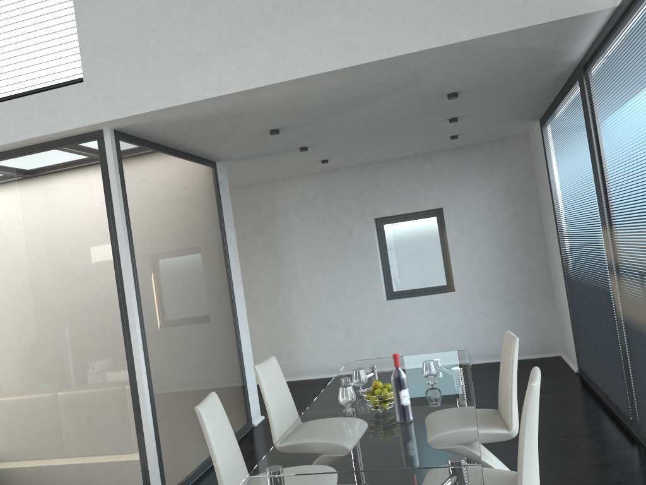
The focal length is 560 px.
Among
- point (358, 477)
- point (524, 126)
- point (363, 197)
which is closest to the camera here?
point (358, 477)

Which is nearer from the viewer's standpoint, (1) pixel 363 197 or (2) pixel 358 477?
(2) pixel 358 477

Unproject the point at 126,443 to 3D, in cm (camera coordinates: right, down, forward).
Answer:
(-138, 141, 394)

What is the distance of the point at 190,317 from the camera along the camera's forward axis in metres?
4.71

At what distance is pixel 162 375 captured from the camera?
13.6ft

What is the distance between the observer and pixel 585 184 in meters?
4.38

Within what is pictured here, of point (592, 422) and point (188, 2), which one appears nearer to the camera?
point (188, 2)

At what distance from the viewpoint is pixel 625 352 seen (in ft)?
12.9

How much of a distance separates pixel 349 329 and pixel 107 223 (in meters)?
4.10

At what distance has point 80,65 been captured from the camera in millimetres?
4018

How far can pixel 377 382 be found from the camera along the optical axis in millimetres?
2926

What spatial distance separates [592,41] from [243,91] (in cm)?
226

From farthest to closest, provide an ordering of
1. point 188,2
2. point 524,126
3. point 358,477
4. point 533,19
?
point 524,126 > point 188,2 > point 533,19 > point 358,477

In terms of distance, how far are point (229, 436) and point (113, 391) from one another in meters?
1.52

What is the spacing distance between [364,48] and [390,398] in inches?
80.0

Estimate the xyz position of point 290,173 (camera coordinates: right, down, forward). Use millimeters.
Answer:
(-413, -877, 7106)

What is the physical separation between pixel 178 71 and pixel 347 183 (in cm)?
393

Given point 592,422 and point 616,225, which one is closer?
point 616,225

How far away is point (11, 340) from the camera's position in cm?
416

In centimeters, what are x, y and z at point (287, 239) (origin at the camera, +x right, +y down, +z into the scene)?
(-48, -4, 757)

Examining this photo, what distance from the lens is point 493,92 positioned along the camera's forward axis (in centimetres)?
451

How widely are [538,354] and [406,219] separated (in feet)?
7.65

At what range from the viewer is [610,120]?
11.7ft
